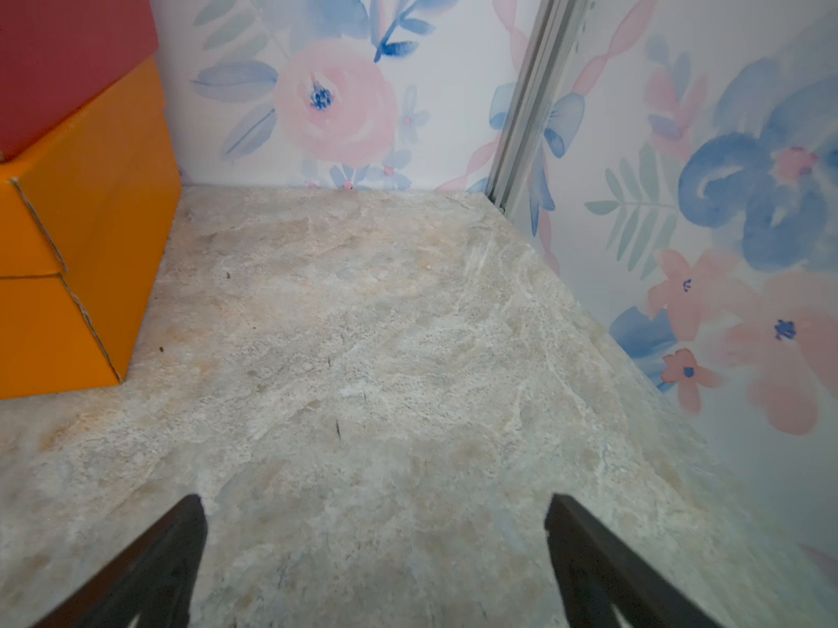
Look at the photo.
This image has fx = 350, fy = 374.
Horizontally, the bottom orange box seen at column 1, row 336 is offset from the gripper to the left.
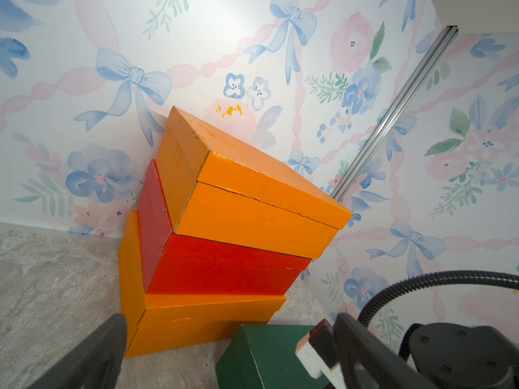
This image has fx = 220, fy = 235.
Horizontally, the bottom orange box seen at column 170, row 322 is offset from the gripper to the left.
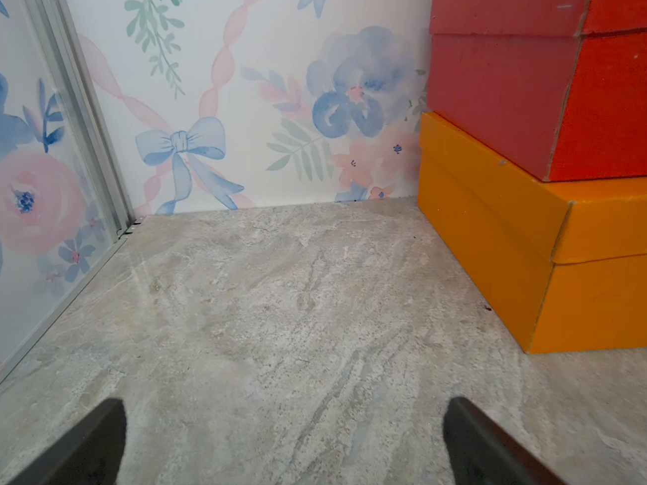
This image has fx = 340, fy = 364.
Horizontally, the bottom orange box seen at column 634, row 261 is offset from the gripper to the right.
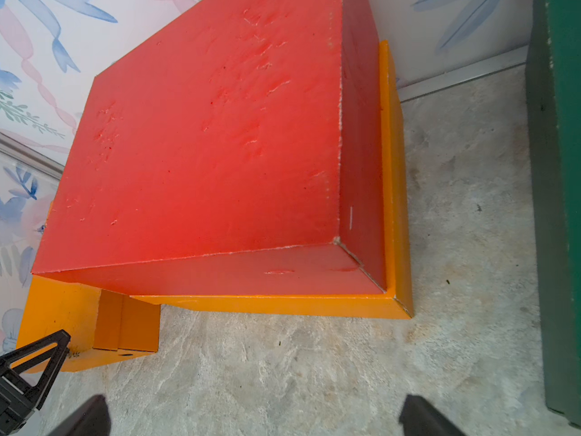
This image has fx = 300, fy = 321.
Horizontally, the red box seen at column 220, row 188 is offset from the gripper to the left.
